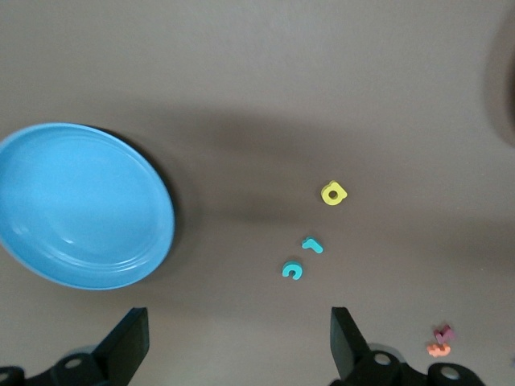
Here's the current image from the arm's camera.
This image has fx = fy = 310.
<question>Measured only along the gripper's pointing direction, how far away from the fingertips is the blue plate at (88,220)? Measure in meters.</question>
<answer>The blue plate at (88,220) is 0.199 meters ahead.</answer>
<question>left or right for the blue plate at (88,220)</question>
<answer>Going by the photo, left.</answer>
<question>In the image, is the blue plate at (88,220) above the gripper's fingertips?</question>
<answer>Yes.</answer>
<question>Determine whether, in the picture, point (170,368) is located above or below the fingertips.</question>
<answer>In the picture, point (170,368) is below the fingertips.</answer>
